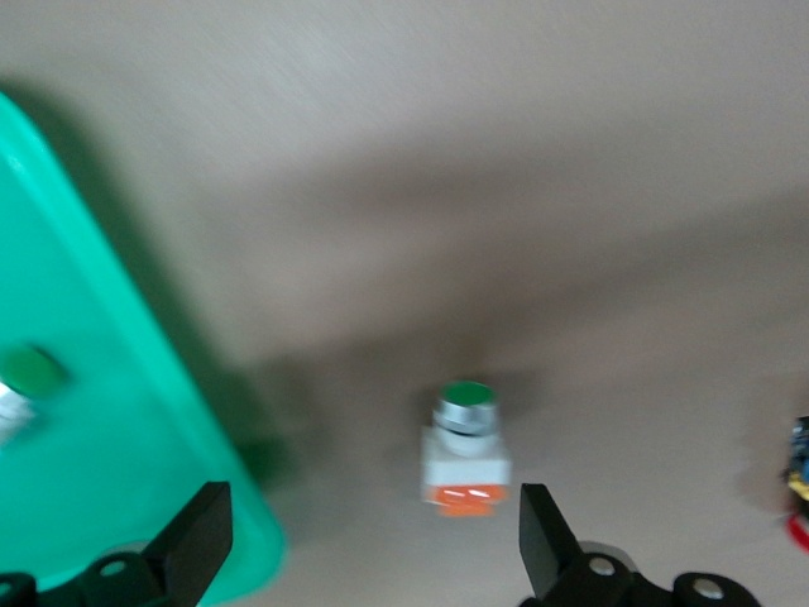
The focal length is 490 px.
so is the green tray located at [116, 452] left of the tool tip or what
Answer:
Yes
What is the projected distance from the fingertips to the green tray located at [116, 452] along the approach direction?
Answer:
3.5 in
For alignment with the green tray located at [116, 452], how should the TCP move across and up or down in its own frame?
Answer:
Left: 5.6 in, down: 0.8 in
